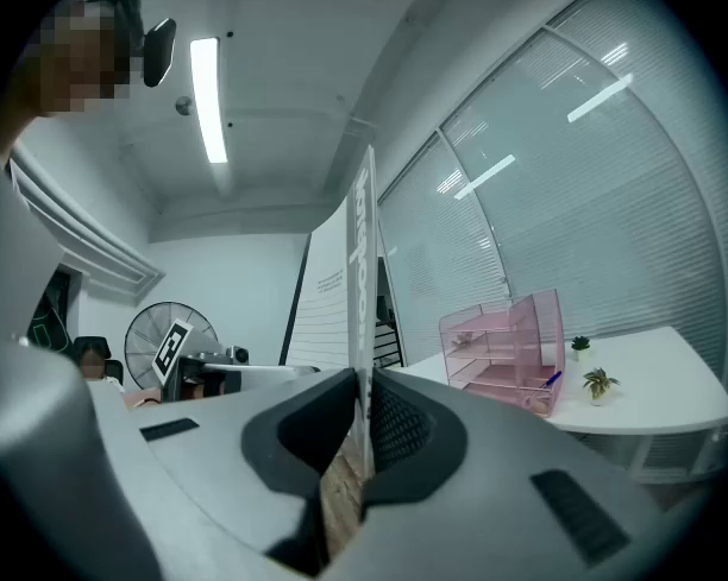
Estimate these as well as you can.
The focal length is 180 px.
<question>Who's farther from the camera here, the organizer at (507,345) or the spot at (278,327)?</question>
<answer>The spot at (278,327).</answer>
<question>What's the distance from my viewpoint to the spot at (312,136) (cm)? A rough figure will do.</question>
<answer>179 centimeters.</answer>
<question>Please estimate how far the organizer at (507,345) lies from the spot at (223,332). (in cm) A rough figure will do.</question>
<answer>267 centimeters.</answer>
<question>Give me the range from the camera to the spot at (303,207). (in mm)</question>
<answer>2582 millimeters.</answer>
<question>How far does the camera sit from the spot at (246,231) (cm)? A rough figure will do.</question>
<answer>222 centimeters.</answer>
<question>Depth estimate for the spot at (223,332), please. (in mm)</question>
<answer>1915 millimeters.</answer>
